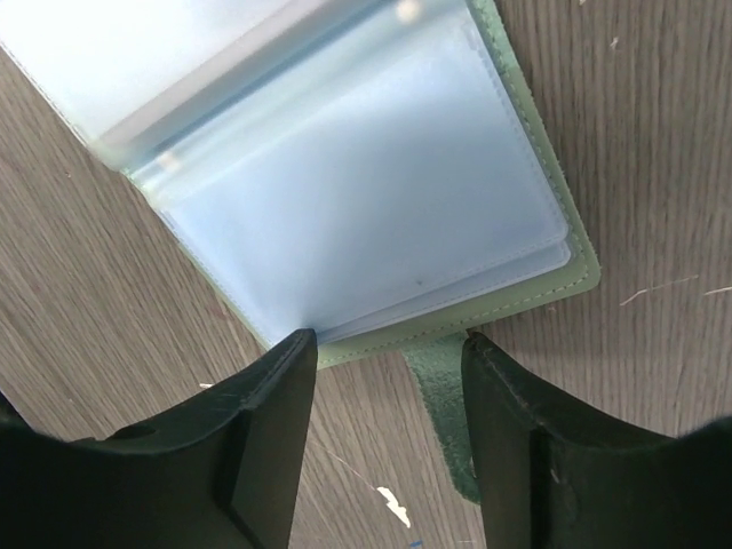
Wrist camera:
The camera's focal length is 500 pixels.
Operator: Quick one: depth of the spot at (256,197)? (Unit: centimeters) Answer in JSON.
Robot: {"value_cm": 12.8}
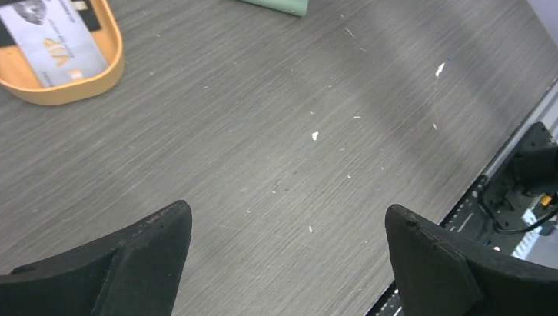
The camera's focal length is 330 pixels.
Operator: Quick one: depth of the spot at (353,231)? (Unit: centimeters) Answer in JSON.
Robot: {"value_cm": 37.6}
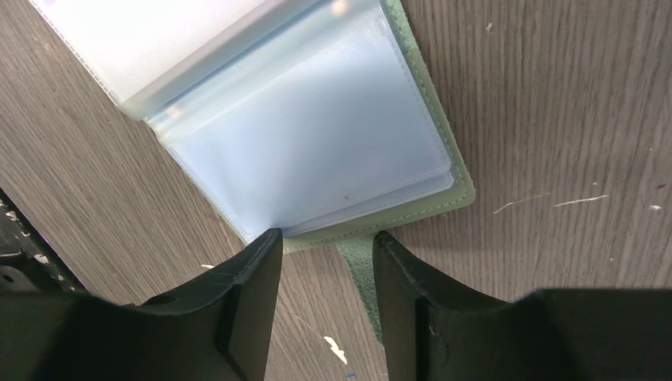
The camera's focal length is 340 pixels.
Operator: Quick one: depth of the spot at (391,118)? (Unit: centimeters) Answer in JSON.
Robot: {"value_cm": 11.0}
